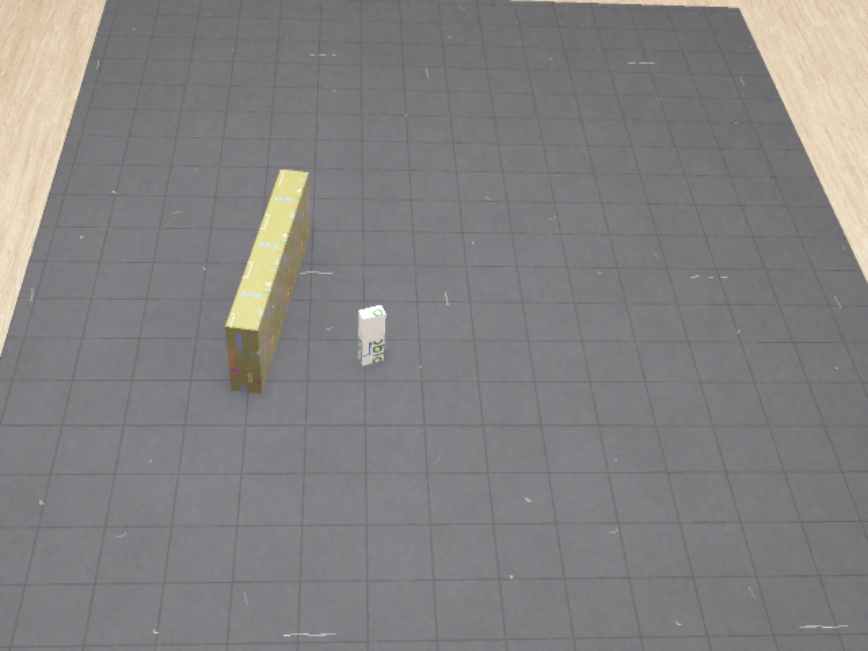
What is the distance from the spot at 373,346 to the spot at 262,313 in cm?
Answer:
9 cm.
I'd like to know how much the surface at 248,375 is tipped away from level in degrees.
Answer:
90°.
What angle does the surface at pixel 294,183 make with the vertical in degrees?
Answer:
89°.
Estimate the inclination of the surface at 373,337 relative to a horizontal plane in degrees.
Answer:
90°.
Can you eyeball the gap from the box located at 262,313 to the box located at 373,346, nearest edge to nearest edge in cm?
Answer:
6 cm.
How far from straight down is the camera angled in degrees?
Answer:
45°.
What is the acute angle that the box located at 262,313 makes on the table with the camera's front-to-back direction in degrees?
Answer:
3°.
